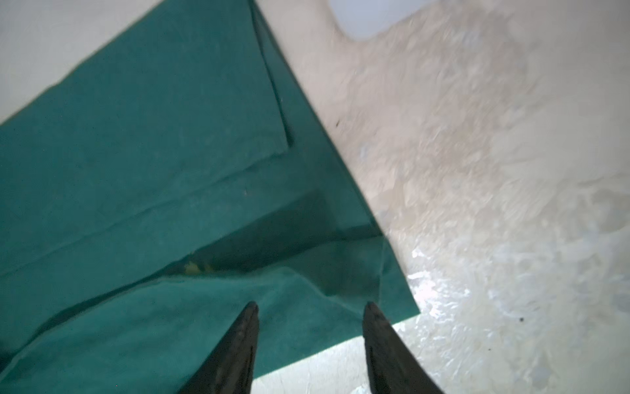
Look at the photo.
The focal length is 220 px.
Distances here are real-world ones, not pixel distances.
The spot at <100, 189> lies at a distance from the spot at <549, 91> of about 33.7 cm.
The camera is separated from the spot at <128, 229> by 18.7 cm.
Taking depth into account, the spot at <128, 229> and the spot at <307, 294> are 15.9 cm apart.
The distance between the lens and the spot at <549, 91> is 13.8 cm.
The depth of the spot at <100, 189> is 18.7 cm.
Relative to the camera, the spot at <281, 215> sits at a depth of 16.8 cm.
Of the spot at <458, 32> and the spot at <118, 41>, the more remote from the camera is the spot at <118, 41>.
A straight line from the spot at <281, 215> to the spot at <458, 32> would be 16.7 cm long.
